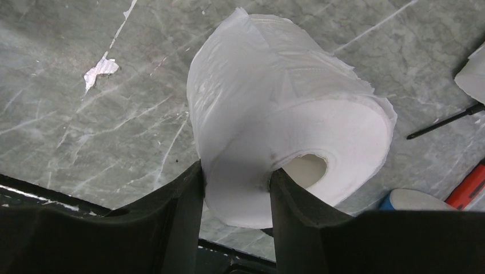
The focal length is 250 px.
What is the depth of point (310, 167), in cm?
14.2
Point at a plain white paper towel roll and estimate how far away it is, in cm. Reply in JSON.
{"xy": [283, 105], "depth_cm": 10.2}
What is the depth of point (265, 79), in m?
0.11
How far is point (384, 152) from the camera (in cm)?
14.4
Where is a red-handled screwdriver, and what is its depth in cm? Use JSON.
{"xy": [469, 188], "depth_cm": 37.1}
